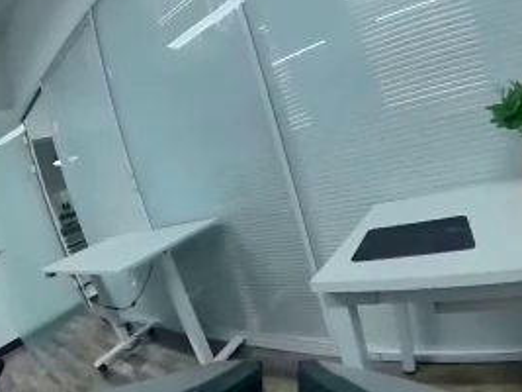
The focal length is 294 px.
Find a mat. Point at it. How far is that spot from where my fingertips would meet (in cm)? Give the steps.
Where the fingertips would meet: pixel (269, 353), depth ≈ 10.7 cm
Mat: pixel (415, 240), depth ≈ 65.5 cm
Forward = object depth - fingertip depth = 65.5 - 10.7 = 54.8 cm
Right of the fingertips ≈ 30.5 cm
Down from the fingertips ≈ 0.8 cm
Distance = √(forward² + right² + down²) = √(54.8² + 30.5² + 0.8²) = 62.7 cm
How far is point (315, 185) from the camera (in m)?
1.24
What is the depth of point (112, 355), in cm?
185.1
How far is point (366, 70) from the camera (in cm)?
100.2
